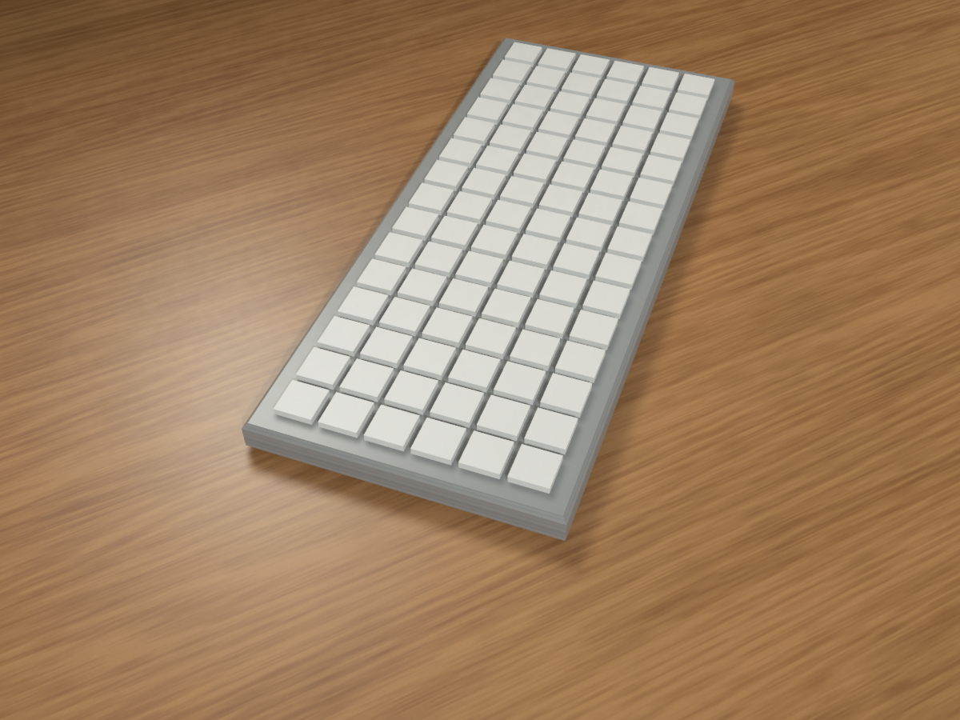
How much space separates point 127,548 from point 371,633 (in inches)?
3.83

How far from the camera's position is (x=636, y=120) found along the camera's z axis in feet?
1.787

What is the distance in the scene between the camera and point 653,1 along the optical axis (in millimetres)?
660

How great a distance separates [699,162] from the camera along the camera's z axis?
0.526 meters

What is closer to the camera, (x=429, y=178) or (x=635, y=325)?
(x=635, y=325)

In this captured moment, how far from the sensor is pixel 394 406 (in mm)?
420

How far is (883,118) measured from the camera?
0.573 m

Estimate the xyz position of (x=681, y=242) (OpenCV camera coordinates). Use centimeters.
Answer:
(9.4, -5.5, 50.6)

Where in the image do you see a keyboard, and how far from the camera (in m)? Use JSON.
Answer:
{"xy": [504, 290], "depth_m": 0.464}

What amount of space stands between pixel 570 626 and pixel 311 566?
0.308 feet

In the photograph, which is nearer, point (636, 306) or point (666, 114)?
point (636, 306)

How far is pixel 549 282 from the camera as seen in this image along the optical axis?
1.521ft

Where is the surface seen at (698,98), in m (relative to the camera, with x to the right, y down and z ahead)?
(0.112, -0.134, 0.557)

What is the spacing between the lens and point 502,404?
41.7 centimetres

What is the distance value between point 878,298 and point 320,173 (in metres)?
0.272

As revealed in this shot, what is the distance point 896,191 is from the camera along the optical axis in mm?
531

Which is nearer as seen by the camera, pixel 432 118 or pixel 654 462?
pixel 654 462

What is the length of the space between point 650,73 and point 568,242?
0.143m
